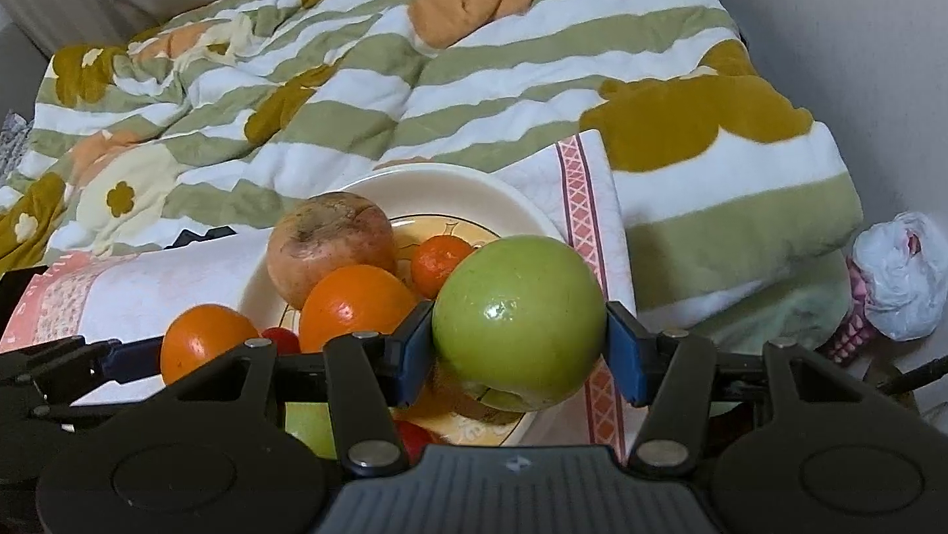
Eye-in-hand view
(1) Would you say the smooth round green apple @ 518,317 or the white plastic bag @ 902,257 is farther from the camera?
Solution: the white plastic bag
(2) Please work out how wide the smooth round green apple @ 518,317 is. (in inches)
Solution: 1.8 inches
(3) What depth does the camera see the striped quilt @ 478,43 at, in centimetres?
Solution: 74.7 centimetres
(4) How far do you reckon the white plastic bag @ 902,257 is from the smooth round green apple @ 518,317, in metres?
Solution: 0.595 metres
